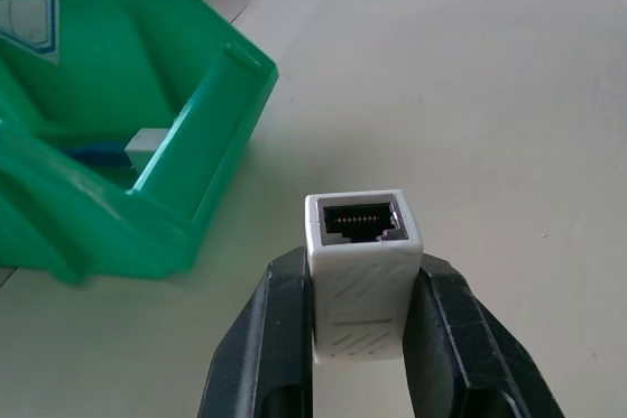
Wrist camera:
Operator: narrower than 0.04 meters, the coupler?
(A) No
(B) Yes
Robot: (B)
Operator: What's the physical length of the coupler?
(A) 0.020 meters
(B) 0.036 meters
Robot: (B)
